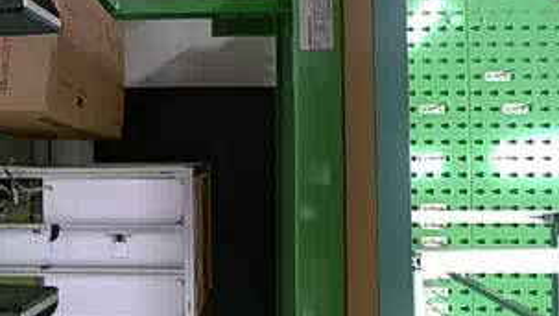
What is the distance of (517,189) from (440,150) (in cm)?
25.7

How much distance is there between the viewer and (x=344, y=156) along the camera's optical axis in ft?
1.589

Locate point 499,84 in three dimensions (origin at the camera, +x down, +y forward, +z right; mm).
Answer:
(-224, 1273, 663)

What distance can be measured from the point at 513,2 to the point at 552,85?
279 mm

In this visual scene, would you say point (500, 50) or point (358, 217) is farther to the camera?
point (500, 50)

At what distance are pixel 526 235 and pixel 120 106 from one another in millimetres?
1253

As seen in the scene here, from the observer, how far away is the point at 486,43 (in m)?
1.277

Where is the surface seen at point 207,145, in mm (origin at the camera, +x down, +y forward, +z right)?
(-41, 1247, -229)

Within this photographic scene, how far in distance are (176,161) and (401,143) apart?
0.983m

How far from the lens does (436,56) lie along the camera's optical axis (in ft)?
4.156

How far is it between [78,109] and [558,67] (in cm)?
136.8

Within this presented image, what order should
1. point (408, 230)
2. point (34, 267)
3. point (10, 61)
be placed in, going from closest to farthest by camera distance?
point (408, 230) → point (10, 61) → point (34, 267)

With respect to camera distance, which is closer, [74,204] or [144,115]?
[74,204]

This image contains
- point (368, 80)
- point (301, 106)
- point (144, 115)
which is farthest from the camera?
point (144, 115)

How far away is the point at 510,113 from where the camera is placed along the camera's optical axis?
1.271 m

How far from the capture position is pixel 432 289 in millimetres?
1236

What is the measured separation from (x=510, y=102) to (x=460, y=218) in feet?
2.145

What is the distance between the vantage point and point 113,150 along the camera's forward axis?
48.47 inches

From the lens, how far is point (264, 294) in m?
1.227

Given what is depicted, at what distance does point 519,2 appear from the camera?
128.8 centimetres

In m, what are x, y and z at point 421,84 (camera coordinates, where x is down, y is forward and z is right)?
(-0.225, 1.260, 0.430)

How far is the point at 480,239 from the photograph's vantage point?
125.1 centimetres

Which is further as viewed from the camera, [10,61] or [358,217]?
[10,61]
